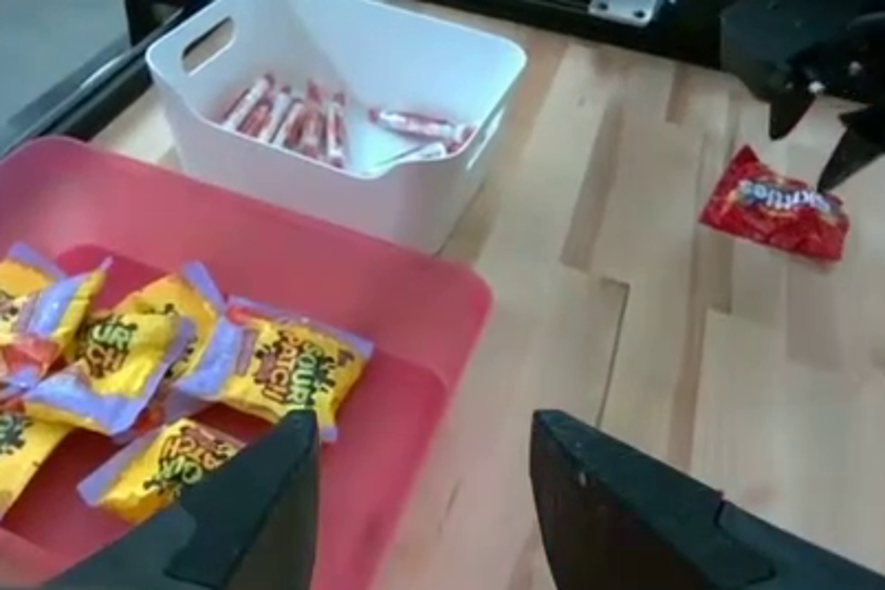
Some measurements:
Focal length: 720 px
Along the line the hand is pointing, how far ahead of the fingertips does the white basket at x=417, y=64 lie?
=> 39.4 centimetres.
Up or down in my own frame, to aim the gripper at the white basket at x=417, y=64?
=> Up.
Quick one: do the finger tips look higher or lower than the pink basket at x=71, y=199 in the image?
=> Lower.
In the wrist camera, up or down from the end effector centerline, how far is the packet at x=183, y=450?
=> 9.6 centimetres down.
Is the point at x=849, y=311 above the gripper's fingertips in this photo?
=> Yes.
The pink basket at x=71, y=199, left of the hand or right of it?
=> Left.
